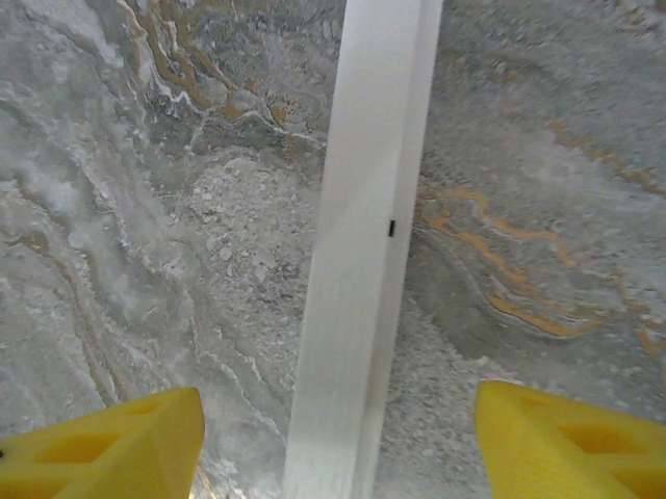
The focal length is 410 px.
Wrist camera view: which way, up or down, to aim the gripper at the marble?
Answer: up
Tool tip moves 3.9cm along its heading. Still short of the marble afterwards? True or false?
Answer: true
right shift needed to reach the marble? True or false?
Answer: false
